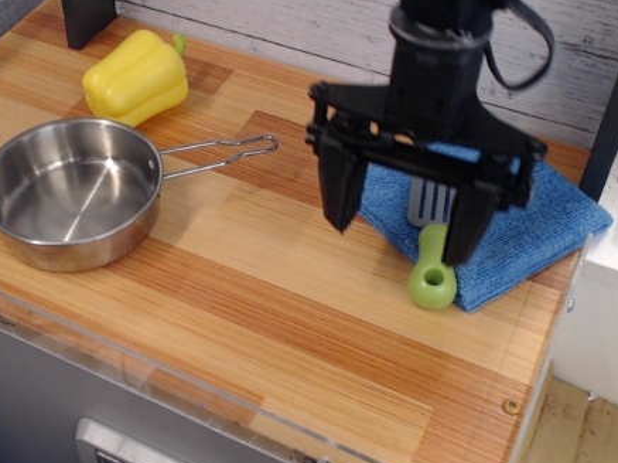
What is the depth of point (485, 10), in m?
0.325
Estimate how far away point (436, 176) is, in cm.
37.4
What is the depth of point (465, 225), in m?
0.371
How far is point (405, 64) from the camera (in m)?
0.342
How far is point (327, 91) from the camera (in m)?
0.379
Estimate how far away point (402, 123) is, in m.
0.359
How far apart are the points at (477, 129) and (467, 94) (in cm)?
1.7
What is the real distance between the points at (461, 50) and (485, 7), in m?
0.018
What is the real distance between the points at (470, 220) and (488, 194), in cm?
1.6
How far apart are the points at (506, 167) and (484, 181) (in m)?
0.011
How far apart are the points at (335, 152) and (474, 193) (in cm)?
6.2
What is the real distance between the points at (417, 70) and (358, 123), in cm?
5.6
